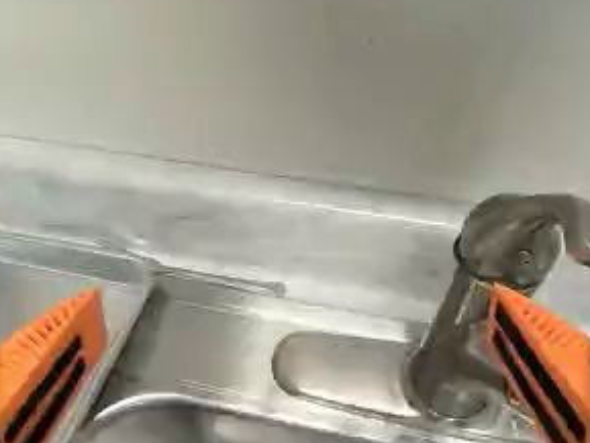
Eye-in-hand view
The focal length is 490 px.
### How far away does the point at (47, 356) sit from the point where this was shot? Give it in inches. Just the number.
5.5

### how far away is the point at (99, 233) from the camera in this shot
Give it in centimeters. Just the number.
44.6

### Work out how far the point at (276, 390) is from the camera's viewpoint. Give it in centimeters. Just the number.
37.3

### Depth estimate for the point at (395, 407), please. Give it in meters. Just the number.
0.356

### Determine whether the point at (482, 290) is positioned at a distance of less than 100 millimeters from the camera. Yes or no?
no

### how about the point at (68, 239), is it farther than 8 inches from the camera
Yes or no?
yes

